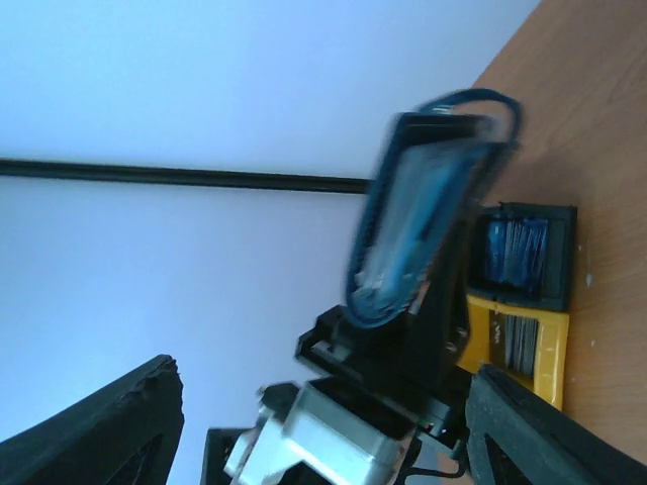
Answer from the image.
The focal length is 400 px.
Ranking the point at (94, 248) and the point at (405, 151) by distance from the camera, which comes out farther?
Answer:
The point at (94, 248)
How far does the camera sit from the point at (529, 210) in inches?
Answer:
Approximately 18.2in
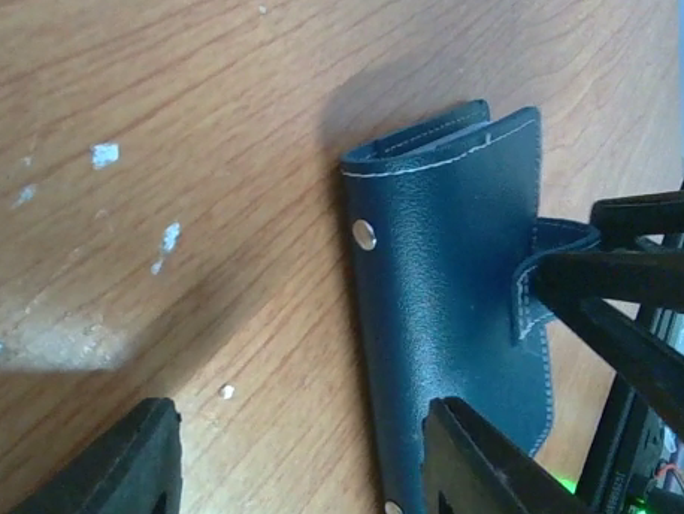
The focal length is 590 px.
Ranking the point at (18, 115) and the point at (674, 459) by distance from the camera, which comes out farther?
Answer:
The point at (674, 459)
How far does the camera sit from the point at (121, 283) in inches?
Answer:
Approximately 3.5in
